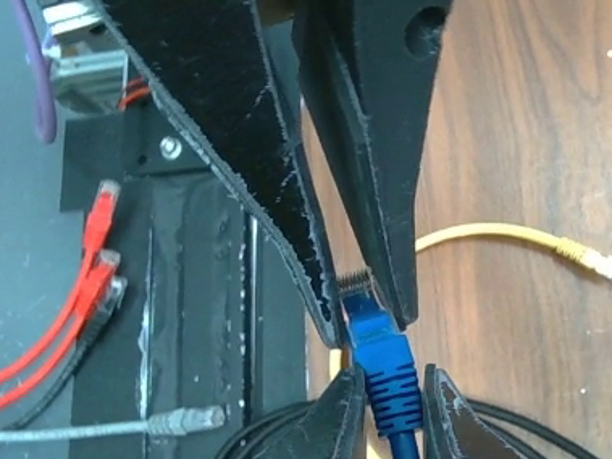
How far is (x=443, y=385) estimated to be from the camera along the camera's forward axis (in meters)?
0.12

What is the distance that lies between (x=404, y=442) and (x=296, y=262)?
45 mm

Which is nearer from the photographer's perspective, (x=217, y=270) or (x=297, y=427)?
(x=297, y=427)

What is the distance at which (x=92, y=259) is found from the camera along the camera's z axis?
1.351 feet

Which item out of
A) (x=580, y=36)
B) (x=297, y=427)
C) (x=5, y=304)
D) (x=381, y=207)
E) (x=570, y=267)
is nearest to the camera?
(x=297, y=427)

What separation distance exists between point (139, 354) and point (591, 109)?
30.7cm

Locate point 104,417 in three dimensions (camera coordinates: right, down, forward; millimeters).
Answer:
(-120, 113, 390)

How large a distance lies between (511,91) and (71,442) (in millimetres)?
338

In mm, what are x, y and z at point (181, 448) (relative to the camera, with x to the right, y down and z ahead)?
(-72, 127, 371)

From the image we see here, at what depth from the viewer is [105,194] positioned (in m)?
0.41

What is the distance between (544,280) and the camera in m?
0.34

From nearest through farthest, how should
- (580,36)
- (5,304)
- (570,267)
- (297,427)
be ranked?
(297,427) < (570,267) < (580,36) < (5,304)

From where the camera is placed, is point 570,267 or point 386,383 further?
point 570,267

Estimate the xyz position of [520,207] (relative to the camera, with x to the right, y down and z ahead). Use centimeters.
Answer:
(12.4, -1.3, 35.7)

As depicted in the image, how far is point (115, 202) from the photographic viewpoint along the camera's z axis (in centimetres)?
41.2

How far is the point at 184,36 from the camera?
3.58 inches

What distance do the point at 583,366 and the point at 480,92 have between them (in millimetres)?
175

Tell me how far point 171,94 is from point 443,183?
0.30 metres

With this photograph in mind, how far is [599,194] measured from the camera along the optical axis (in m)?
0.34

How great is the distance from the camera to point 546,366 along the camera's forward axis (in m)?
0.33

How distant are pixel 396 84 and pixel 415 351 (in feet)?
0.85

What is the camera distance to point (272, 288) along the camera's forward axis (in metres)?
0.39

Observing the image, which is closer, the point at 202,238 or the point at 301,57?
the point at 301,57
